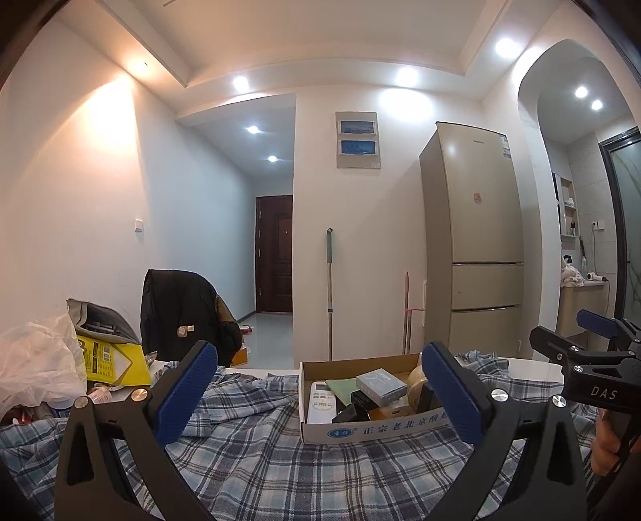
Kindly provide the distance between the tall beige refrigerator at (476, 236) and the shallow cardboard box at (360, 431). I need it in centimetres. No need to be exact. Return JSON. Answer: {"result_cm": 122}
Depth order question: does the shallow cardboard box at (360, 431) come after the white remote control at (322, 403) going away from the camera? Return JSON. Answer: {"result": false}
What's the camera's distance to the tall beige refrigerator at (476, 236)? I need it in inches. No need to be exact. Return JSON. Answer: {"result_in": 44}
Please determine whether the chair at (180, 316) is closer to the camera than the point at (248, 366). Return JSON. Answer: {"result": true}
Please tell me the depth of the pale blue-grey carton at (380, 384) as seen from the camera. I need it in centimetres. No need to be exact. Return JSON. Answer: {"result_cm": 31}
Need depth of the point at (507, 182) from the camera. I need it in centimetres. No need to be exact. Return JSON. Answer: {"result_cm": 107}
